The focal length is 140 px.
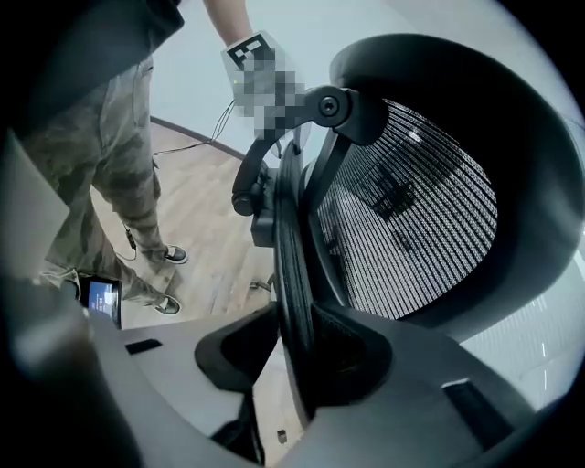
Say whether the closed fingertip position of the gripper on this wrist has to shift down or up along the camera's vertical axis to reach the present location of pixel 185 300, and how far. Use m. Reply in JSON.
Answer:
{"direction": "down", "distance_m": 0.341}

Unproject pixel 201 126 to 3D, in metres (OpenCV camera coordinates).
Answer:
(-1.209, -1.401, 1.339)

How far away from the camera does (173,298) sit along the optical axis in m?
0.603

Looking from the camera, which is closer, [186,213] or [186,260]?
[186,260]

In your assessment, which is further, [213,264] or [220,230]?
[220,230]

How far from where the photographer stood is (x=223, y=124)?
1.358 m

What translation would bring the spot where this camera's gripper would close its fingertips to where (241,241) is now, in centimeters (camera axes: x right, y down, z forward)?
(-40.8, 1.4, 95.3)

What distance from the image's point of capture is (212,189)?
1169mm

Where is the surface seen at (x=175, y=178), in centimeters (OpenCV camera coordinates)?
(-109.5, -50.6, 99.3)

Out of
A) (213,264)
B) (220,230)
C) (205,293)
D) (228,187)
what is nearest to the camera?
(205,293)

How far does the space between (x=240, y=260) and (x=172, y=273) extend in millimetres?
468

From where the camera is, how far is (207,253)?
861 millimetres

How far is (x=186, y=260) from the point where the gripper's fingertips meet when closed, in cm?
95.9

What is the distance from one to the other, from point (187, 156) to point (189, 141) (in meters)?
0.410

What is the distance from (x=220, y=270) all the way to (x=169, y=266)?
336 mm

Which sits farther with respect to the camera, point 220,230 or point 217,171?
point 217,171

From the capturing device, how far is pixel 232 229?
1.070m

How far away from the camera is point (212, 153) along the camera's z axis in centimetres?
145.3

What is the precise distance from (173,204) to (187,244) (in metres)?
0.390

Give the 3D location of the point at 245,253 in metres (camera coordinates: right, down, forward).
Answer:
(-0.371, 0.155, 1.021)

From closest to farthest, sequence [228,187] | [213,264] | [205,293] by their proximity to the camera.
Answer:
[205,293]
[213,264]
[228,187]

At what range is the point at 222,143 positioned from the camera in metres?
1.528

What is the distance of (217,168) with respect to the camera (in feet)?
4.420

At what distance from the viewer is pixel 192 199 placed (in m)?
1.001

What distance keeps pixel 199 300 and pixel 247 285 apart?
0.322 metres

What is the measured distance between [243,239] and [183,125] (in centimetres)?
187.5
